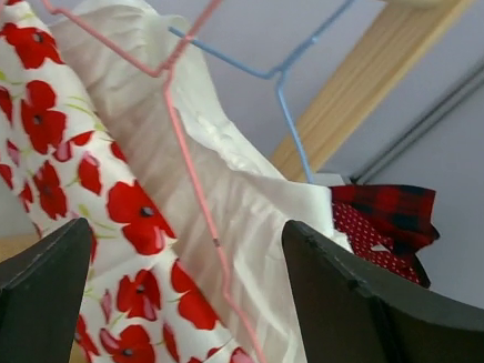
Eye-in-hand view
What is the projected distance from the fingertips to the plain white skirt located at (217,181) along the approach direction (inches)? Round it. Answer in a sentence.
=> Looking down the gripper's axis, the fingertips are behind the plain white skirt located at (217,181) by 5 in.
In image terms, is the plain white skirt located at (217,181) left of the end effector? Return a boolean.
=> false
